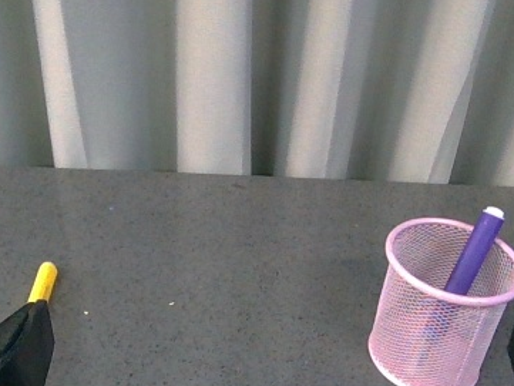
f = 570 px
How far is the purple pen from the end of the gripper fingers (millimeters)?
331 millimetres
